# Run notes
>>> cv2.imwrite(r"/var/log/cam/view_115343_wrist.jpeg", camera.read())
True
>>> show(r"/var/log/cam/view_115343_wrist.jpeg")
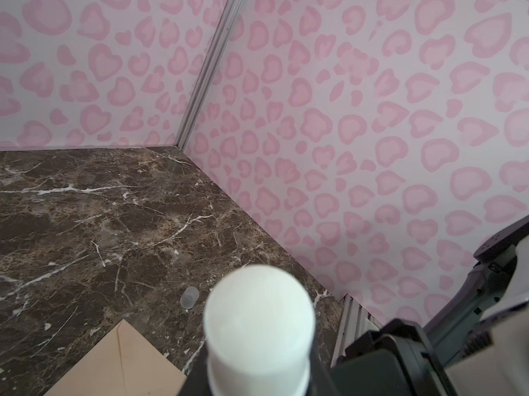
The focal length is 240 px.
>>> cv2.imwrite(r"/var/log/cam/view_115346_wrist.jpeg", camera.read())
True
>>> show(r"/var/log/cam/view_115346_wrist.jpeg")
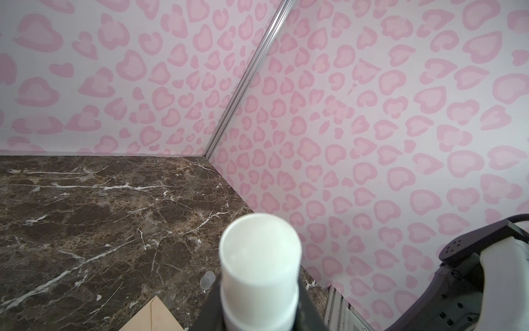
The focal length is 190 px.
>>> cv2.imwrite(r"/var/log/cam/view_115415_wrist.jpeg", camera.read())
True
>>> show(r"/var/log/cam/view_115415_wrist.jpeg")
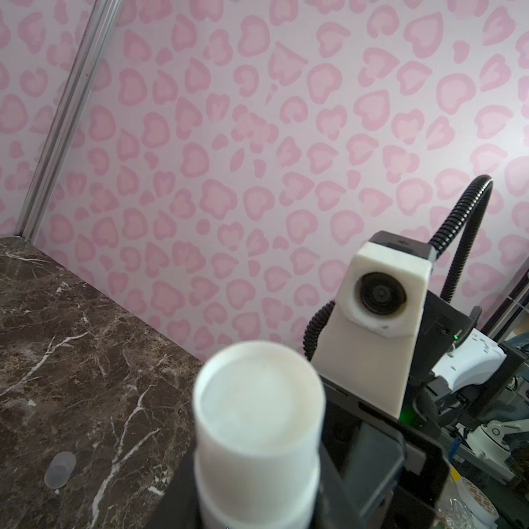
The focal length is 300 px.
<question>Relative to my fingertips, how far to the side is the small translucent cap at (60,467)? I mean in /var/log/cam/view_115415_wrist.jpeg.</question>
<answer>0.047 m to the left.</answer>
